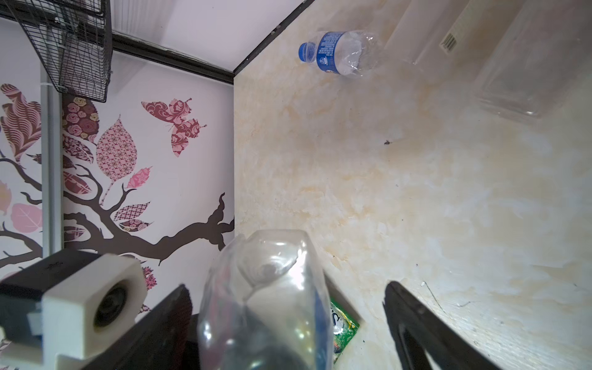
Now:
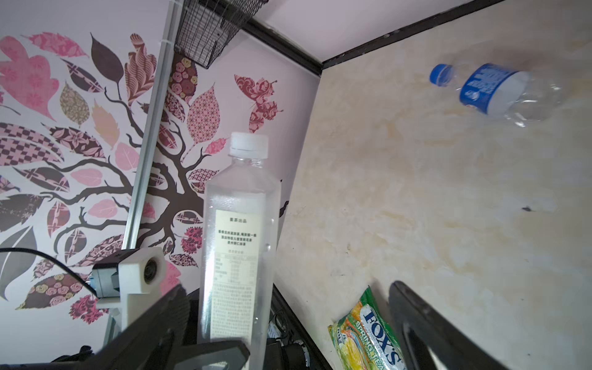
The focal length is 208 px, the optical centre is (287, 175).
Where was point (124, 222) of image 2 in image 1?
hidden
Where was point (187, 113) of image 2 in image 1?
[95, 152]
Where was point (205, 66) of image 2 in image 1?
[102, 100]
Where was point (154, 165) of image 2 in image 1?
[67, 216]
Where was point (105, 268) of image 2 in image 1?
moved
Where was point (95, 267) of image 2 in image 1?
moved
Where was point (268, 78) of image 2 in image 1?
[180, 98]
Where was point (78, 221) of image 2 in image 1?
out of view
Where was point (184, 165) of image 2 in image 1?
[105, 207]
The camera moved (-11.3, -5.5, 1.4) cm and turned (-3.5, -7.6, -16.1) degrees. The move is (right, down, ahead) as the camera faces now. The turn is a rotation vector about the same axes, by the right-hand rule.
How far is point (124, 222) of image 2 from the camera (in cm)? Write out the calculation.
In image 1: hidden, so can't triangulate
Depth by eye ≈ 55.9 cm
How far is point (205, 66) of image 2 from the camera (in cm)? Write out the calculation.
In image 1: (102, 100)
Lens distortion: small, but non-square pixels can throw off triangulation
Depth by eye ≈ 56.6 cm
